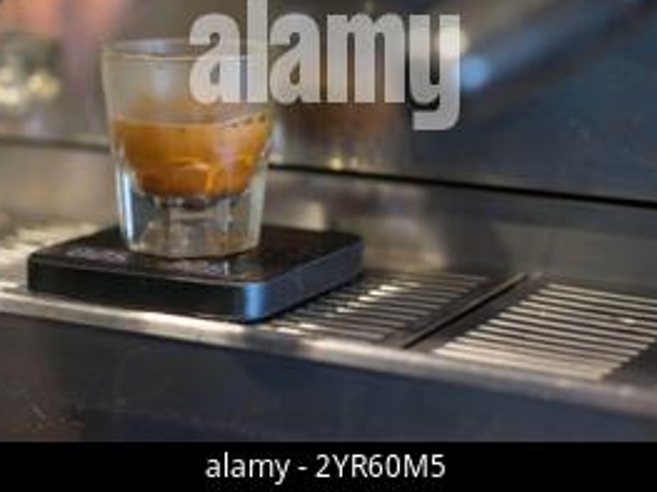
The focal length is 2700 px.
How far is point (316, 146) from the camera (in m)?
1.154
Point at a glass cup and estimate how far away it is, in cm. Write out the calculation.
Location: (186, 151)
Endpoints: (156, 41), (213, 255)
Span in pixels = √((213 − 156)² + (255 − 41)²) = 221 px
Physical span ≈ 8.7 cm
Depth = focal length × physical span / span in pixels = 2700 × 8.7 / 221 = 106.3 cm
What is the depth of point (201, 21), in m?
1.171
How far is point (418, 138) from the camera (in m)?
1.134
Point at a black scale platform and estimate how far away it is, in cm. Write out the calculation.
Location: (201, 278)
Endpoints: (28, 278), (360, 268)
Span in pixels = √((360 − 28)² + (278 − 268)²) = 332 px
Physical span ≈ 12.6 cm
Depth = focal length × physical span / span in pixels = 2700 × 12.6 / 332 = 102.5 cm
